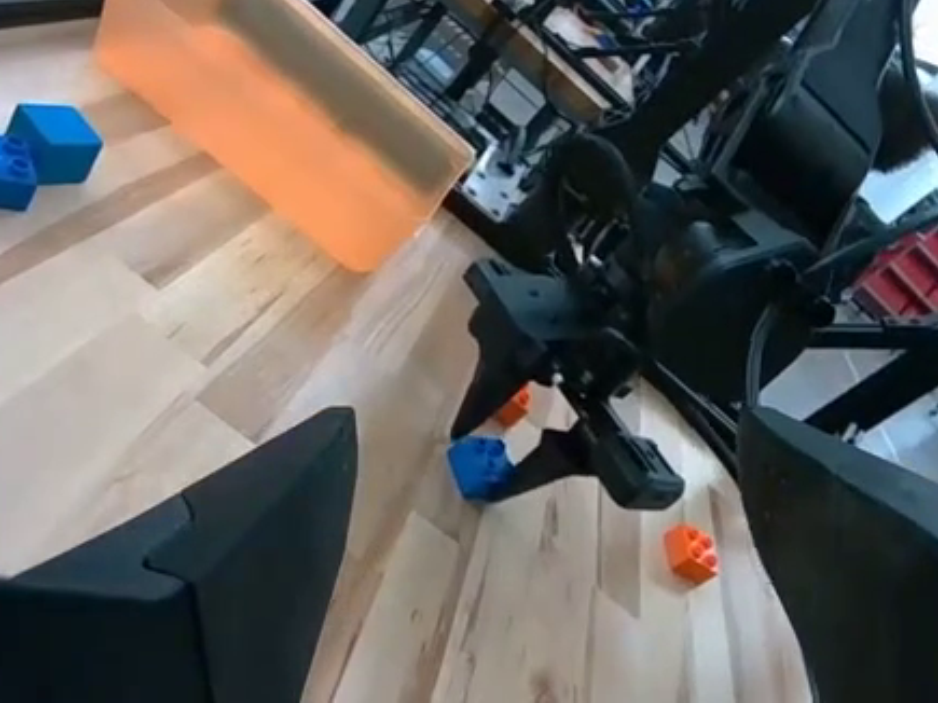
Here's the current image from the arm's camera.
Question: From the camera's view, does the blue cube @ (477, 458) sit to the right or to the left of the small blue block @ (61, 139)?
Answer: right

Question: Answer down or up: on screen, which way is the blue cube @ (477, 458) from the small blue block @ (61, 139)?
Answer: down

Question: In the robot's view, is the blue cube @ (477, 458) narrower than 1 cm?
Answer: nope

Question: Is the small blue block @ (61, 139) too wide to fit between gripper fingers opened all the way to 8 cm?
Answer: nope

